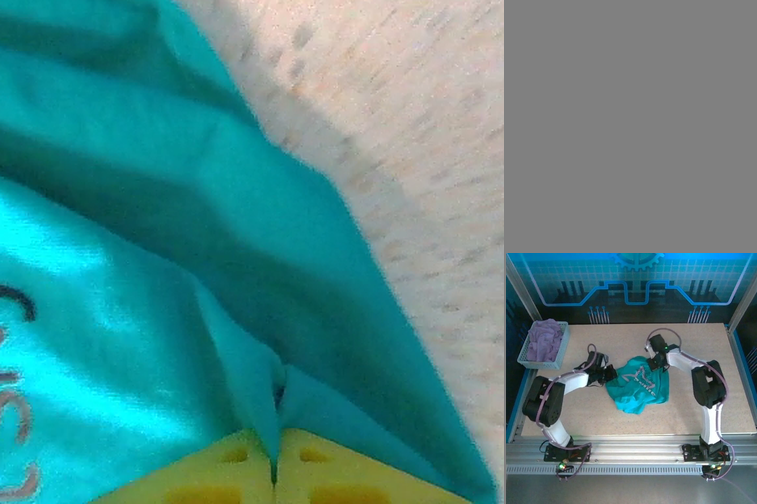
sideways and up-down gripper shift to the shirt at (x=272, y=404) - Left by 0.000 m; up by 0.007 m.
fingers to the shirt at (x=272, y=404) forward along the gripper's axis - 0.005 m.
